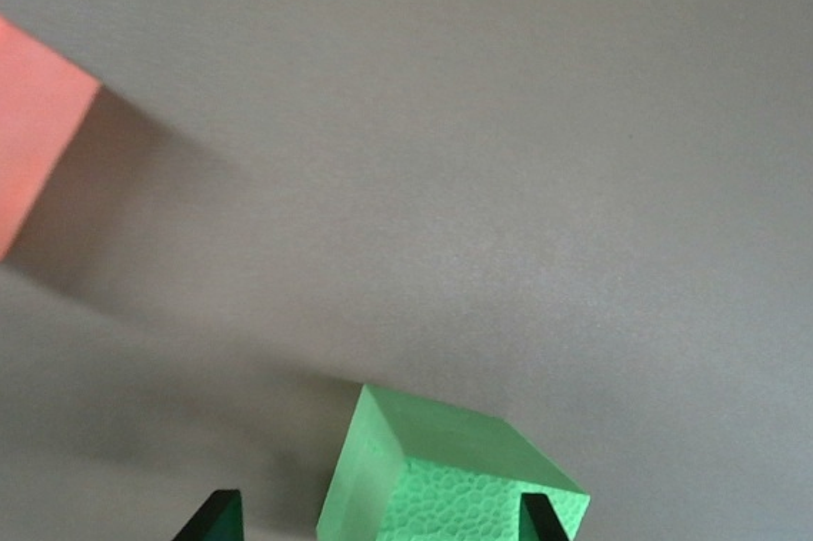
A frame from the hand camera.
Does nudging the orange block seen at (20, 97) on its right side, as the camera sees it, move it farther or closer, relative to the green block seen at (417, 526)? farther
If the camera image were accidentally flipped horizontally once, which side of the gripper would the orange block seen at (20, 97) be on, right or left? right
